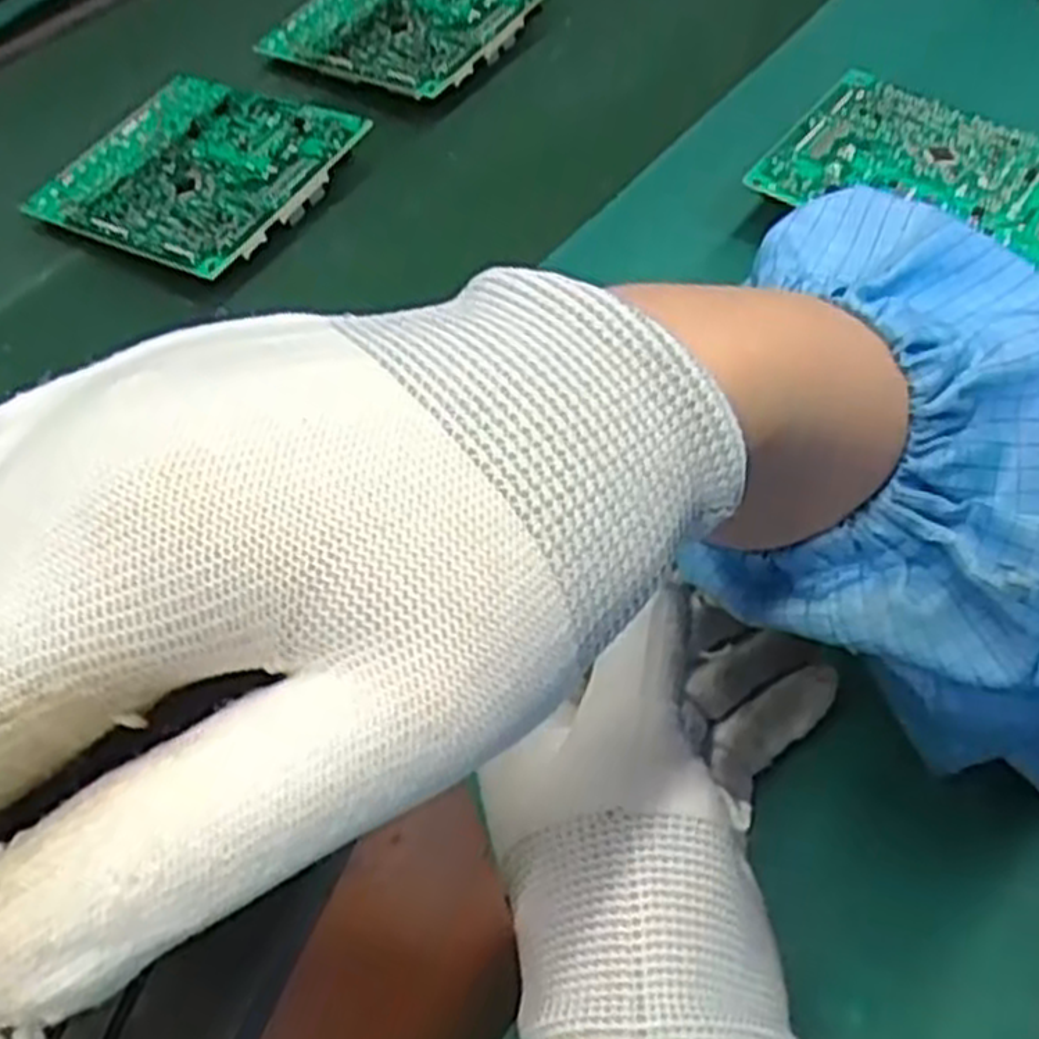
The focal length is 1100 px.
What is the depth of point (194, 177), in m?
0.538
